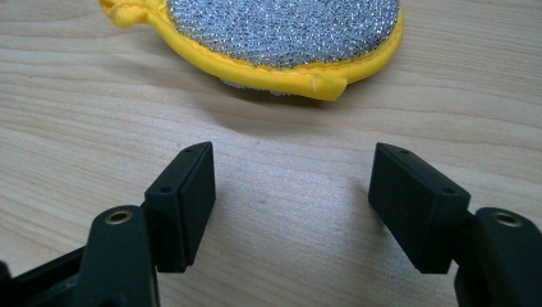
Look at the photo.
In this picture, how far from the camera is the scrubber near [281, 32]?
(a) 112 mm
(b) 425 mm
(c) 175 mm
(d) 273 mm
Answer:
(a)
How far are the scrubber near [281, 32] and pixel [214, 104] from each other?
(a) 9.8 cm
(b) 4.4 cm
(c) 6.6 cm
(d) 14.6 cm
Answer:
(b)
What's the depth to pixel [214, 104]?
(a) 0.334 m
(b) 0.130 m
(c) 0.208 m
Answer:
(b)
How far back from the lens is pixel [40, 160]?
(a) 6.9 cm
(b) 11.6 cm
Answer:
(b)
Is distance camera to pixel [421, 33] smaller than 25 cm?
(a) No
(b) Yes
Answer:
(b)
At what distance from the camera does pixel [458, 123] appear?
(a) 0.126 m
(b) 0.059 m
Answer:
(a)
